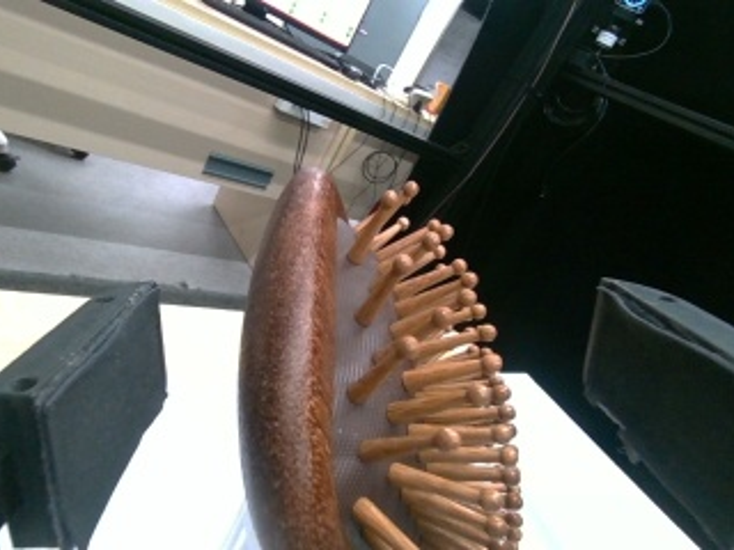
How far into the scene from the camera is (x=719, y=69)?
1141 mm

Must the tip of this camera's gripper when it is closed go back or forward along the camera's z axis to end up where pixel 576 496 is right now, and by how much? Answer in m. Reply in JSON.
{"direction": "forward", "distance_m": 0.306}

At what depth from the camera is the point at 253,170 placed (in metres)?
1.446

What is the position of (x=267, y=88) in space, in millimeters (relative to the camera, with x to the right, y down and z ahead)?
(-200, -372, 975)

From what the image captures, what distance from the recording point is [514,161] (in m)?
1.402

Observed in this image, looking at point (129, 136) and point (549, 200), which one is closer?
point (129, 136)

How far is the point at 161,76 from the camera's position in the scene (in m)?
1.148

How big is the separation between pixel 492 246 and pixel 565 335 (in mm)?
344

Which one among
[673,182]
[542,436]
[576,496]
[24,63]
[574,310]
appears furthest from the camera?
[574,310]

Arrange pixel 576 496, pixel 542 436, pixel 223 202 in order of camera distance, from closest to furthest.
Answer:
1. pixel 576 496
2. pixel 542 436
3. pixel 223 202

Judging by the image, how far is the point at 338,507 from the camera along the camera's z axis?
0.211 ft

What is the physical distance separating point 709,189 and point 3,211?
5.770 ft

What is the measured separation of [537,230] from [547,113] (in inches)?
12.33

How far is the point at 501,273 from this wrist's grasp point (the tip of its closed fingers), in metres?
1.435

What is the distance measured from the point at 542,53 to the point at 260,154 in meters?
0.777

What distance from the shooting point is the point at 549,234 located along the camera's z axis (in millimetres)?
1403

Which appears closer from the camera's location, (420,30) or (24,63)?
(24,63)

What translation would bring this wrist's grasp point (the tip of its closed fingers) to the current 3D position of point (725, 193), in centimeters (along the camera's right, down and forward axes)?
(74.7, -17.8, 98.7)

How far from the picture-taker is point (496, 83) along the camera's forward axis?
1.297 meters

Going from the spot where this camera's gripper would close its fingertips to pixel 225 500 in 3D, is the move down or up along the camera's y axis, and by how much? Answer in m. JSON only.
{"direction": "down", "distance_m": 0.107}

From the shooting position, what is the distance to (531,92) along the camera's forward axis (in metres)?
1.285

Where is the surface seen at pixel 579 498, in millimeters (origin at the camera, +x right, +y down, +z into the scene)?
(171, 182, 419)

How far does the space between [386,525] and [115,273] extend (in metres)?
1.446

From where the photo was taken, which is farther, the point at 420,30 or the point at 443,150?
the point at 420,30

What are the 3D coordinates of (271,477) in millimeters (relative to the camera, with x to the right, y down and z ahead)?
(-12, 25, 60)

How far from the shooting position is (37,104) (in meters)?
1.058

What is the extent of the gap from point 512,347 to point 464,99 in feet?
2.261
